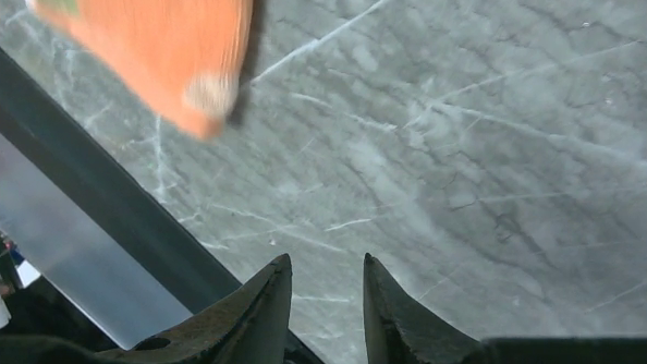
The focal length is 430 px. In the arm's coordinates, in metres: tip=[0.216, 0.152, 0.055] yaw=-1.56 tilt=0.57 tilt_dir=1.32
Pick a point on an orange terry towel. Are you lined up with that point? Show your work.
Orange terry towel: at (163, 16)
Going straight down, the gripper lands at: (386, 196)
Error right in the picture ≈ -0.092 m
Error up in the picture ≈ 0.061 m
Picture right, in the arm's axes = (cos(yaw), sin(yaw)) = (cos(-1.56), sin(-1.56)) = (0.011, -1.000)
Picture up, in the arm's axes = (-sin(yaw), cos(yaw)) = (1.000, 0.011)
Move = error right * picture right + error up * picture up = -0.092 * (0.011, -1.000) + 0.061 * (1.000, 0.011) = (0.060, 0.093) m
New position = tip + move = (0.216, 0.152) + (0.060, 0.093) = (0.276, 0.245) m
Length of the move = sqrt(0.060^2 + 0.093^2) = 0.111 m
Lined up (within 0.02 m)? 0.111 >= 0.02, so no
